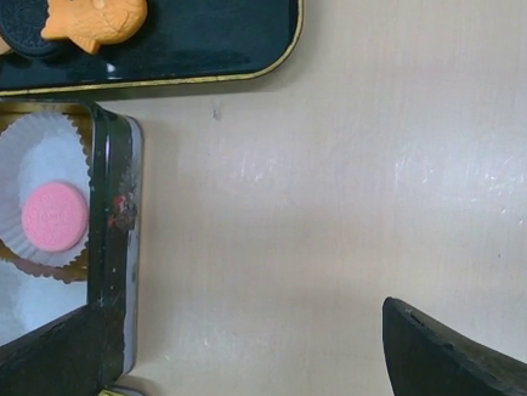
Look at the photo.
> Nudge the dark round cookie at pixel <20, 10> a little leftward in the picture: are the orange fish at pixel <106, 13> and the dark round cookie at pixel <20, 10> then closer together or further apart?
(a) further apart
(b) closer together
a
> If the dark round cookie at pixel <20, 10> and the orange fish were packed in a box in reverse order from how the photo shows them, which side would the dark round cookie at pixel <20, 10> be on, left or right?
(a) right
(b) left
a
